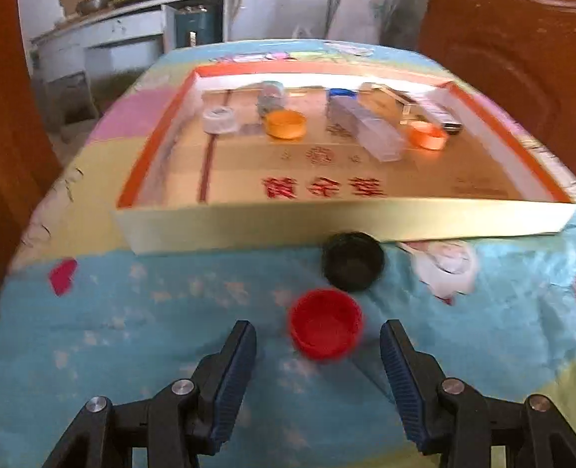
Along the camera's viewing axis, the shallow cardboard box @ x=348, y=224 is 0.15 m out.
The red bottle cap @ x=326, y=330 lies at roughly 0.12 m from the camera.
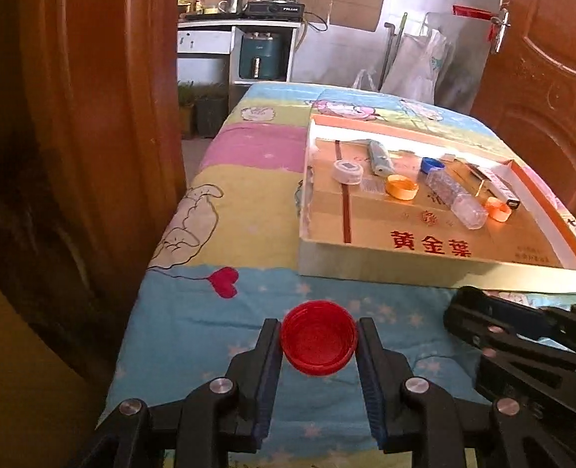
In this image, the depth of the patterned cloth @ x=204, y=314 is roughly 0.18 m.
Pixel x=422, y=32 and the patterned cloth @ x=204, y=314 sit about 2.30 m from each other.
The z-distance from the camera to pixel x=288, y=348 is 0.11 m.
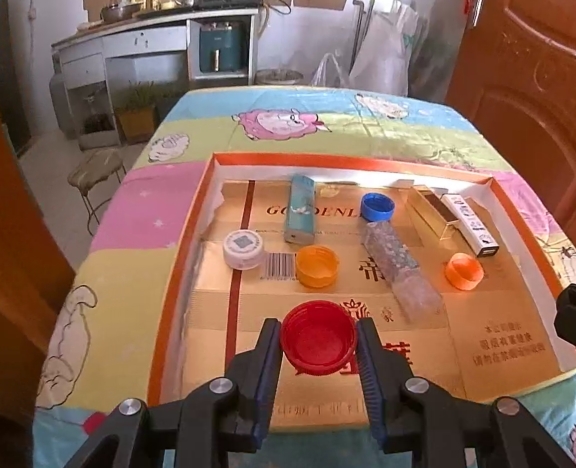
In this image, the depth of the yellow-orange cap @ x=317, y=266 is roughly 0.20 m.
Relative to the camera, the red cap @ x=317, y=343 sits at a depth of 0.11 m.
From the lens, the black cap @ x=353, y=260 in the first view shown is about 0.14 m away.
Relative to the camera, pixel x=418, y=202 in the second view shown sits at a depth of 0.27 m.
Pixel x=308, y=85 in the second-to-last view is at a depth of 0.60 m.
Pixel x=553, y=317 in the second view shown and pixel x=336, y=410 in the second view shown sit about 0.14 m from each other.
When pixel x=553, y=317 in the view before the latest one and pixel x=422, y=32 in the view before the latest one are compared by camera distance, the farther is pixel x=422, y=32 in the view before the latest one.
